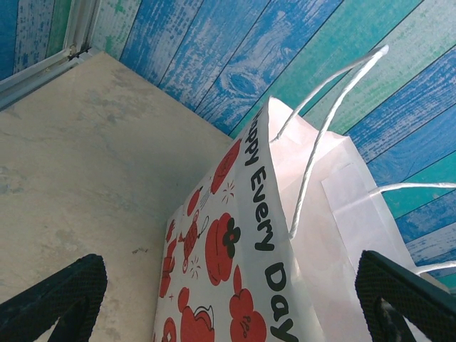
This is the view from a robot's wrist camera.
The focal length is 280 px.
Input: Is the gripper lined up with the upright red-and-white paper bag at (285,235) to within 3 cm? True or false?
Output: False
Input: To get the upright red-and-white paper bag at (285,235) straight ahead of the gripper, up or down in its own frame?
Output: Down
